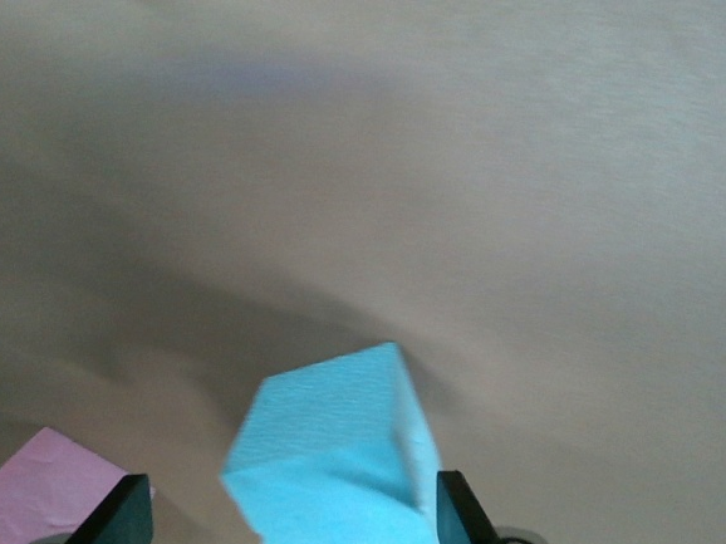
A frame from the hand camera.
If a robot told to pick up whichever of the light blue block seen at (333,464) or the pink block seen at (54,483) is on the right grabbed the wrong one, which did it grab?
the pink block

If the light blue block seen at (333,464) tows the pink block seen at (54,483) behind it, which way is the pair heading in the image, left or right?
right

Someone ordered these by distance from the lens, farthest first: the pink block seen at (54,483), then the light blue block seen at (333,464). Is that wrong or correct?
correct

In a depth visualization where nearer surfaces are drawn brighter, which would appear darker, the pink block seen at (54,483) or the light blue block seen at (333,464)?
the pink block

